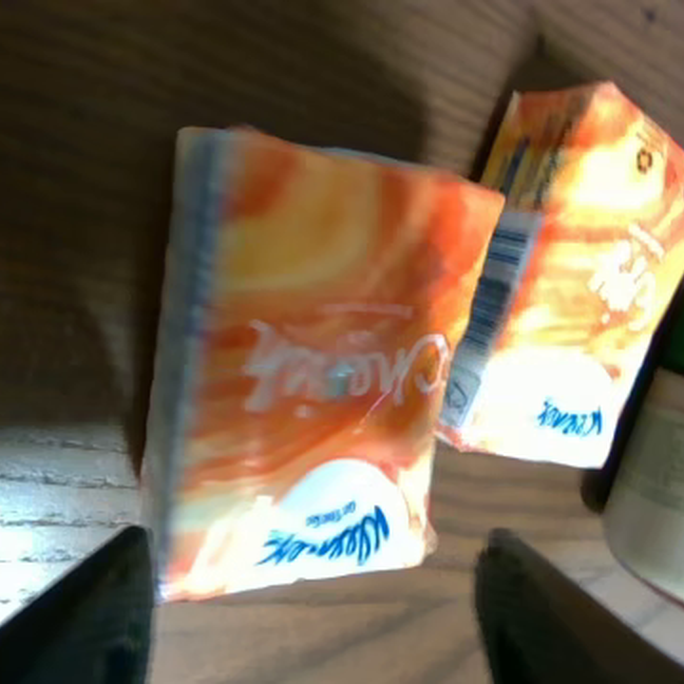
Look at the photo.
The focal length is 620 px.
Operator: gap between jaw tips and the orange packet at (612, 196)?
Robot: 9.1 cm
